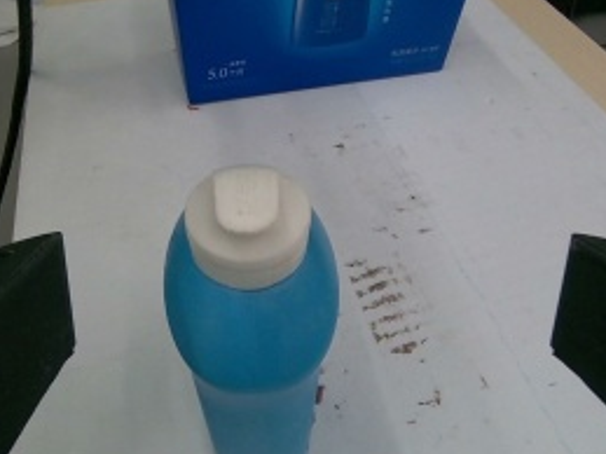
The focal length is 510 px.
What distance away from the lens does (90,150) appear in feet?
1.333

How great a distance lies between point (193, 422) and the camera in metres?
0.278

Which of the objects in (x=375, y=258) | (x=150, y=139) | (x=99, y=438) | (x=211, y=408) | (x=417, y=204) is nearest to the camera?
(x=211, y=408)

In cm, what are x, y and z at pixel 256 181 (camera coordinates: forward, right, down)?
(12.3, -1.2, -1.1)

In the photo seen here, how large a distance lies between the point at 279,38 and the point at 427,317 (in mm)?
252

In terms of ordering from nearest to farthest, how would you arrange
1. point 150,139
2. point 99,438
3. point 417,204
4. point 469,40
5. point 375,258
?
1. point 99,438
2. point 375,258
3. point 417,204
4. point 150,139
5. point 469,40

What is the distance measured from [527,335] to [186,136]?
293mm

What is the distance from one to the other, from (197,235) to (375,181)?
293mm

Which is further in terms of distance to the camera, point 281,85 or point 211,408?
point 281,85

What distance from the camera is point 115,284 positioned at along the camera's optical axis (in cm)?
32.9

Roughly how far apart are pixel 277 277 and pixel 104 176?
305 millimetres

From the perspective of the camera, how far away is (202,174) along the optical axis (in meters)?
0.396

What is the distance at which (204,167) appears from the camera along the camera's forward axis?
0.401 metres

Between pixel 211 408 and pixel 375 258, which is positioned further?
pixel 375 258

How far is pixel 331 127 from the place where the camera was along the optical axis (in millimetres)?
438

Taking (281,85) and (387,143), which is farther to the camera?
(281,85)

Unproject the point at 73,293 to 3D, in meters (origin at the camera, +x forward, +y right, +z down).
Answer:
(0.322, -0.150, 0.044)

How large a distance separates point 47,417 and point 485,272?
0.287 metres

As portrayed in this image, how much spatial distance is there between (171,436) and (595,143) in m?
0.404

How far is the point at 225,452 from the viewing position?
0.195 m

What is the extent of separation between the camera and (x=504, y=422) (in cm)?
29.1

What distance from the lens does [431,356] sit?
312 millimetres

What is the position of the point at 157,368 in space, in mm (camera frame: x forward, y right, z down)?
(295, -86, 84)
